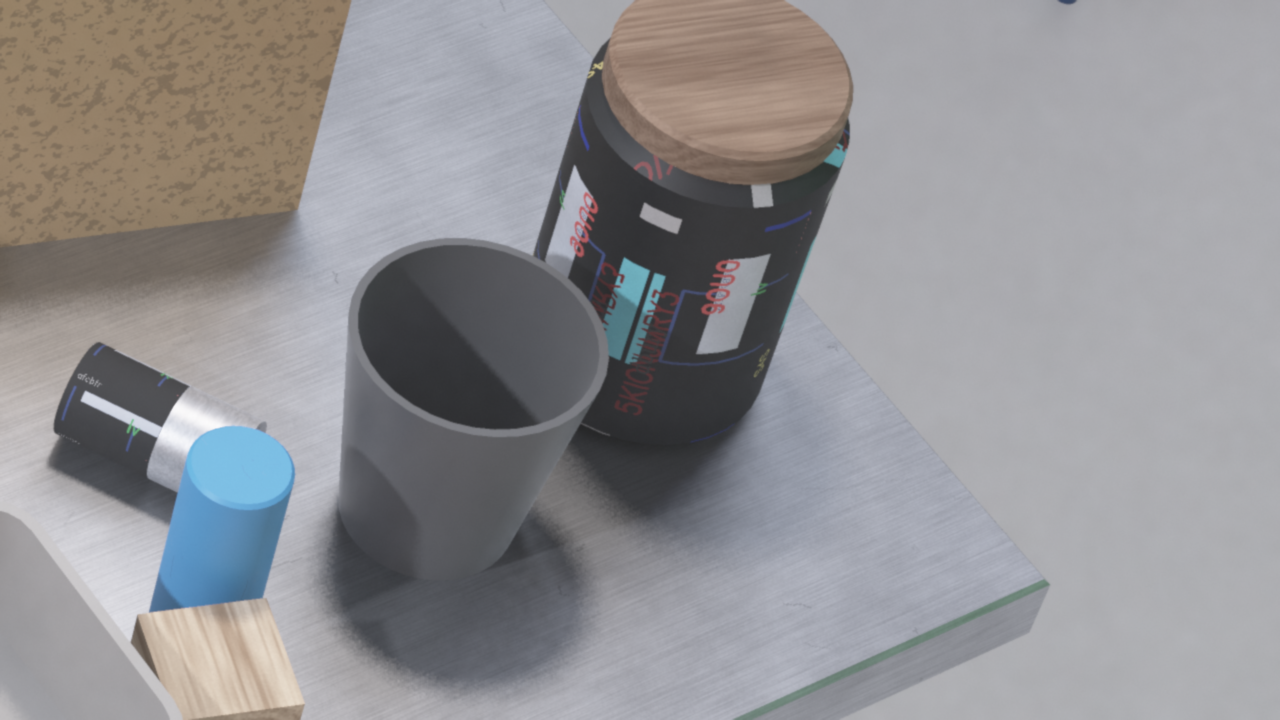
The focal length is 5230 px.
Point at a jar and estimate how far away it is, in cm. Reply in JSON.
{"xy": [696, 203], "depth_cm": 166.3}
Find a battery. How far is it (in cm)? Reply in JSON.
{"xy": [139, 414], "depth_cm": 167.4}
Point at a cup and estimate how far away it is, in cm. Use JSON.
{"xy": [466, 368], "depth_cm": 170.9}
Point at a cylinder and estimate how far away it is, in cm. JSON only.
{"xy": [225, 520], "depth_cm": 159.7}
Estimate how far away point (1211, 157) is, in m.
3.040
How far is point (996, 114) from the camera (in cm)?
302.3
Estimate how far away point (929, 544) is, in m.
1.754
